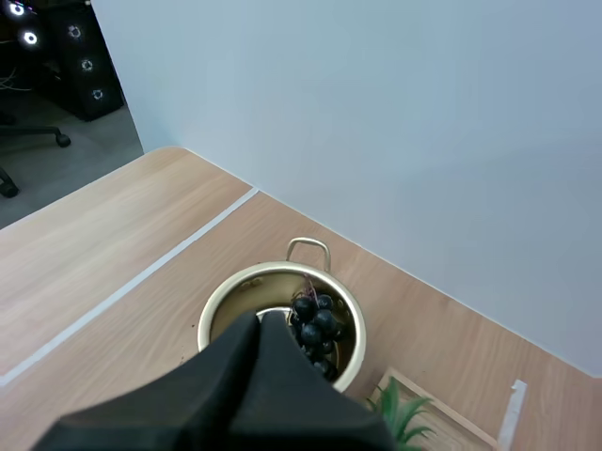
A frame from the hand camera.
What is the distance between the camera and the spot at pixel (18, 405)? No need to be exact. Write numbers in words.
Answer: thirty-six centimetres
Depth-wise, the spot at pixel (270, 305) or the spot at pixel (408, 128): which comes first?
Answer: the spot at pixel (408, 128)
how far between the spot at pixel (84, 146) and the spot at pixel (46, 237)
No need to be exact. Write numbers in words.
Answer: one hundred seventy-eight centimetres
Work out how far the spot at pixel (46, 237) is from the camera's viewpoint. No need to be exact. Write numbers in words.
Answer: fifty-two centimetres
For the spot at pixel (84, 146) and the spot at pixel (504, 373), whose distance to the camera is larger?
Answer: the spot at pixel (84, 146)
16 centimetres: is the spot at pixel (35, 369) farther than that from the camera? Yes or no?
Answer: yes
